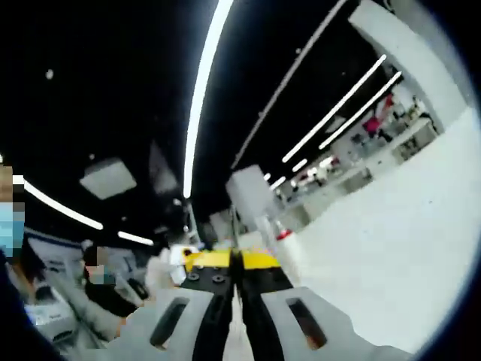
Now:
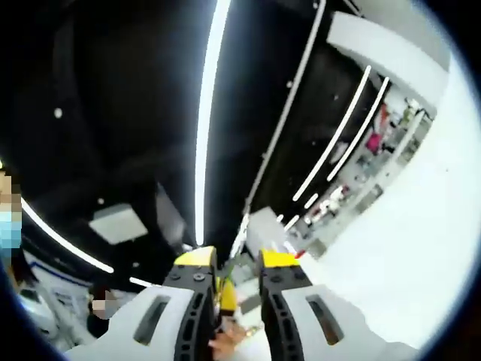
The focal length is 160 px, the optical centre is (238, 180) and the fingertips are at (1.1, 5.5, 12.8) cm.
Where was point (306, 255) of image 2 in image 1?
[291, 236]
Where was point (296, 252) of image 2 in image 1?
[281, 230]
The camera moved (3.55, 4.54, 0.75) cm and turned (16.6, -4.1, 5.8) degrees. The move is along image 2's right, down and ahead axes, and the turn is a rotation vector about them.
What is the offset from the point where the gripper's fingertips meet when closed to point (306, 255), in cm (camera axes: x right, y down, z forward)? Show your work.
Match in image 1: (291, 236)
Lens distortion: too large to triangulate
Depth ≈ 27.0 cm
Right of the camera ≈ 13.3 cm
Down from the camera ≈ 14.8 cm
From the fingertips = (right, down, depth) - fingertips = (13.3, 14.8, 27.0) - (1.1, 5.5, 12.8) = (12.2, 9.3, 14.2) cm
Would the fingertips close on that exact spot? no
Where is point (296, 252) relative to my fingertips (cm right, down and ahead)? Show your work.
Match in image 1: (281, 230)
Lens distortion: too large to triangulate
Depth ≈ 27.8 cm
Right of the camera ≈ 11.4 cm
Down from the camera ≈ 14.2 cm
From the fingertips = (right, down, depth) - fingertips = (11.4, 14.2, 27.8) - (1.1, 5.5, 12.8) = (10.3, 8.7, 15.0) cm
Would the fingertips close on that exact spot? no
